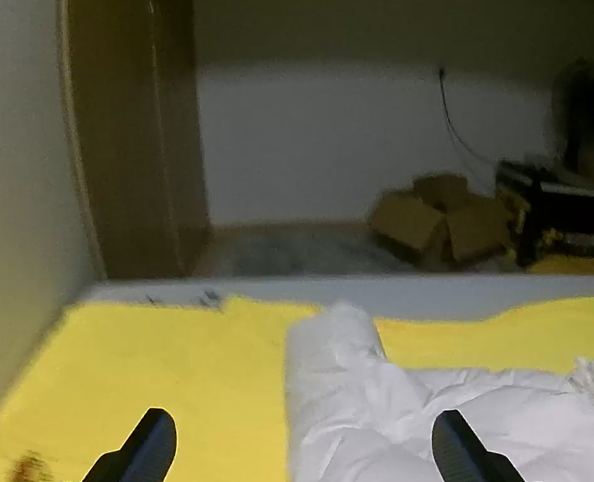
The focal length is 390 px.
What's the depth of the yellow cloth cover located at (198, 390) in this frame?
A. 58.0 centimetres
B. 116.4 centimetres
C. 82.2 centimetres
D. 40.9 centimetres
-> D. 40.9 centimetres
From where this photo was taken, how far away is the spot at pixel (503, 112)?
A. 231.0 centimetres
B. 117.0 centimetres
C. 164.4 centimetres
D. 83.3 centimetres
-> C. 164.4 centimetres
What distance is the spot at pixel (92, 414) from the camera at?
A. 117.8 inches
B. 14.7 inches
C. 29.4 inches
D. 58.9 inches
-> B. 14.7 inches
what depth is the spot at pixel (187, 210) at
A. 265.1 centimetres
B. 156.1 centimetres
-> B. 156.1 centimetres
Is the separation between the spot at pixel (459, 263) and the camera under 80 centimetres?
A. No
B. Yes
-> A. No
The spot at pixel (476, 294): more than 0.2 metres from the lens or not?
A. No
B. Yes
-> B. Yes
